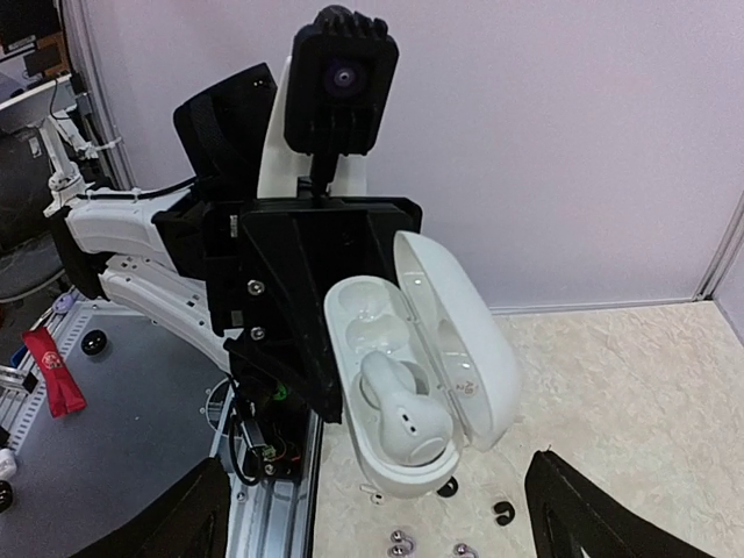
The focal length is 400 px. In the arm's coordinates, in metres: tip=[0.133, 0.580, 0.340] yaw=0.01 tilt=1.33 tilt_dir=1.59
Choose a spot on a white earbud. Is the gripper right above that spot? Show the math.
White earbud: at (416, 427)
Going straight down, the gripper lands at: (378, 482)
Gap right in the picture ≈ 0.009 m
Gap up in the picture ≈ 0.000 m
Picture right, in the arm's axes = (cos(yaw), sin(yaw)) = (cos(0.01), sin(0.01)) = (1.000, 0.010)
Picture up, in the arm's axes = (-sin(yaw), cos(yaw)) = (-0.010, 1.000)
Move = gap right * picture right + gap up * picture up = 0.009 * (1.000, 0.010) + 0.000 * (-0.010, 1.000) = (0.009, 0.000) m
Goal = tip + move = (0.133, 0.580) + (0.009, 0.000) = (0.142, 0.580) m
Distance to move = sqrt(0.009^2 + 0.000^2) = 0.009 m
Lined up (within 0.02 m)? 0.009 < 0.02, so yes
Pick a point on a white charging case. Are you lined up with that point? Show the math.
White charging case: at (433, 324)
Going straight down, the gripper lands at: (378, 482)
Gap right in the picture ≈ 0.015 m
Gap up in the picture ≈ 0.027 m
Picture right, in the arm's axes = (cos(yaw), sin(yaw)) = (cos(0.01), sin(0.01)) = (1.000, 0.010)
Picture up, in the arm's axes = (-sin(yaw), cos(yaw)) = (-0.010, 1.000)
Move = gap right * picture right + gap up * picture up = 0.015 * (1.000, 0.010) + 0.027 * (-0.010, 1.000) = (0.015, 0.027) m
Goal = tip + move = (0.133, 0.580) + (0.015, 0.027) = (0.148, 0.607) m
Distance to move = sqrt(0.015^2 + 0.027^2) = 0.031 m
Lined up (within 0.02 m)? 0.031 >= 0.02, so no
